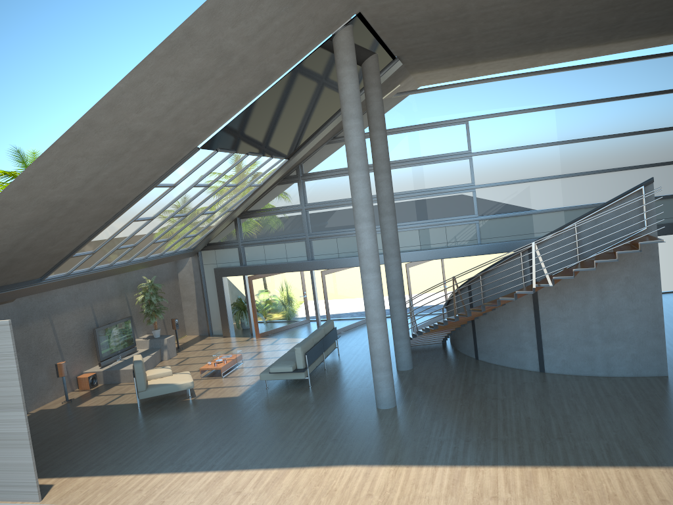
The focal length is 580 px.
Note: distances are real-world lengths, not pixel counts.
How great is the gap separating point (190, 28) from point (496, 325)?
8.49 meters

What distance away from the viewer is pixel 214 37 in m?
7.94

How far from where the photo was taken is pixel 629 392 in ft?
33.3

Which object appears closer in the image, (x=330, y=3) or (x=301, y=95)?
(x=330, y=3)

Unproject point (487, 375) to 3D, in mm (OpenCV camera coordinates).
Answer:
(3114, 2520, 11981)

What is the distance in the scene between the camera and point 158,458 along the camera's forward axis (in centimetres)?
976

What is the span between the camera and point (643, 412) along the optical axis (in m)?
9.23

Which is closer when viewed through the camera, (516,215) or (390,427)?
(390,427)

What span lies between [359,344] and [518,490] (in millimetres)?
8719

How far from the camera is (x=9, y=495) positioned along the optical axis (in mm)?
8805

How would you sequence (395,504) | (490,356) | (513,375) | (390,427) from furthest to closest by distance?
(490,356)
(513,375)
(390,427)
(395,504)

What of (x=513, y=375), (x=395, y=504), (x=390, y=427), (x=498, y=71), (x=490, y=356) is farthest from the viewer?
(x=498, y=71)

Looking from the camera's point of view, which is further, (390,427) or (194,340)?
(194,340)

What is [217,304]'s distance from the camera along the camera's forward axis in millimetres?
19327

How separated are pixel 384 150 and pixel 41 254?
23.7 ft

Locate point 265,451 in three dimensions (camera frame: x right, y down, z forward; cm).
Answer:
(-116, 325, 952)

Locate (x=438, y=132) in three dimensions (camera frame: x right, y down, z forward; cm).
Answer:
(284, -333, 1617)

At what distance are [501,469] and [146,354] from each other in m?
11.3

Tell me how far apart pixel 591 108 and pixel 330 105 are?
719 centimetres

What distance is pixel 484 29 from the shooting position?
12284mm

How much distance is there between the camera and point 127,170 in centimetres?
1015

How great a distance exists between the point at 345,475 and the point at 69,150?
6.07m

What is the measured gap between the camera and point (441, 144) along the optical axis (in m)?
16.2
